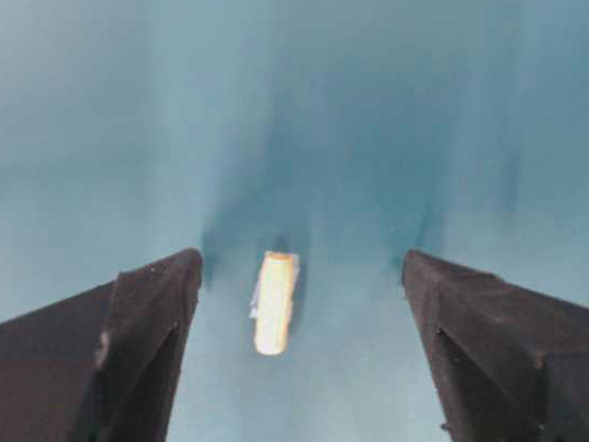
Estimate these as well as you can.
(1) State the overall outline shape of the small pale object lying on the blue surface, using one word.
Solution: Rectangular
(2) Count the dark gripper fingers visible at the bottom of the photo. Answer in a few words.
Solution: Two fingers
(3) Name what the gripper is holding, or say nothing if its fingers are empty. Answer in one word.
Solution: Nothing
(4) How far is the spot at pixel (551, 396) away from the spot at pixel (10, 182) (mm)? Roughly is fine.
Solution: 118
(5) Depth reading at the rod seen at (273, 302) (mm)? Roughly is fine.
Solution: 159
